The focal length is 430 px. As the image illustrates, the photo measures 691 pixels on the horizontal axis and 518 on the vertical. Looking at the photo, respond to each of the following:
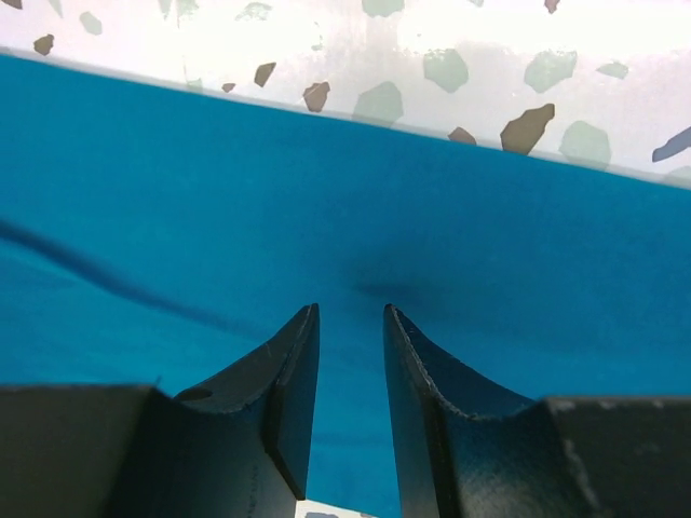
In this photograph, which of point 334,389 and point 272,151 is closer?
point 272,151

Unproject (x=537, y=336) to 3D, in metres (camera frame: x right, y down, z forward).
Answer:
(0.071, 0.027, 0.164)

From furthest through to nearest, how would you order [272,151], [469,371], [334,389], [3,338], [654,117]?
[3,338]
[334,389]
[272,151]
[654,117]
[469,371]

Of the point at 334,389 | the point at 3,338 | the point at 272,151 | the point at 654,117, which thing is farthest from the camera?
the point at 3,338

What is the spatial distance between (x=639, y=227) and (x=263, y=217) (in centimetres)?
13.6

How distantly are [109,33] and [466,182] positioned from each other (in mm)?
143

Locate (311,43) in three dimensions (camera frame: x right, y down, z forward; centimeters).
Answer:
(-1.4, -7.5, 14.3)

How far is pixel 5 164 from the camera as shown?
188 millimetres

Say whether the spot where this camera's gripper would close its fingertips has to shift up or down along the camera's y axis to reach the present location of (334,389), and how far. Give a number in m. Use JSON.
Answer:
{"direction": "down", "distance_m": 0.039}

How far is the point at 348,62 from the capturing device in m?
0.14

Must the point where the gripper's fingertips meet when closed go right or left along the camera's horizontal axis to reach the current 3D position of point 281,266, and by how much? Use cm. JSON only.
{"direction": "left", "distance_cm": 2.9}

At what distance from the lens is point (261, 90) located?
0.15 meters

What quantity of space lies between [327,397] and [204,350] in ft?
0.21

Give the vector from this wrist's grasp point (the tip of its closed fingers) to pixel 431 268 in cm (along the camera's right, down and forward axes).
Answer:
(3.1, -1.7, 1.4)

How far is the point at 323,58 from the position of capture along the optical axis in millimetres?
144

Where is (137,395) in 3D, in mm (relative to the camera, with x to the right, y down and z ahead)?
(-18, 11, 34)

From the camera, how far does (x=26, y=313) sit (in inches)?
8.78

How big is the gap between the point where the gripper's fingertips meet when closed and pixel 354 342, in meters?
0.04

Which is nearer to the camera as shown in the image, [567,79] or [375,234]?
[567,79]

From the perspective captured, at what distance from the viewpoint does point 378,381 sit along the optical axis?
0.618 ft

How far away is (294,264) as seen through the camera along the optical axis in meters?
0.18

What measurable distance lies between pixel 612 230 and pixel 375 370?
10.7 centimetres

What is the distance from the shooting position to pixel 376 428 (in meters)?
0.20

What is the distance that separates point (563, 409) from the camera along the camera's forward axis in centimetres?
3.3

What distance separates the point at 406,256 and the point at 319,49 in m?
0.08

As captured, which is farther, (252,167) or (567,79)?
(252,167)

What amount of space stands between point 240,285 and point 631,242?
0.15 meters
